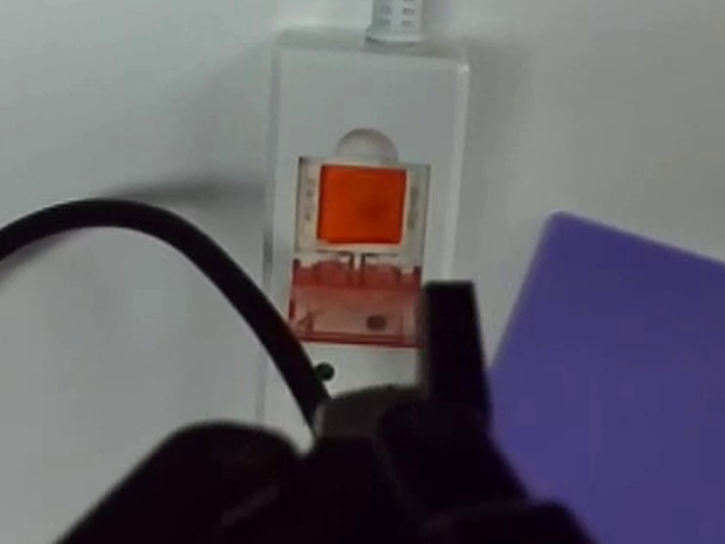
**does the orange-red switch seen at column 363, row 202 sit closer to the lens than the point at column 202, row 363 does
(A) Yes (B) No**
(A)

**does the point at column 389, row 180 sit closer to the lens than the point at column 666, row 315 does
(A) Yes (B) No**
(A)

**Estimate depth: the point at column 245, row 177.
(A) 34.9 cm (B) 17.5 cm (C) 8.8 cm (D) 69.8 cm**
(A)

**the depth at the point at column 556, row 402?
(A) 82.1 cm (B) 7.8 cm (C) 37.5 cm (D) 17.1 cm**
(C)

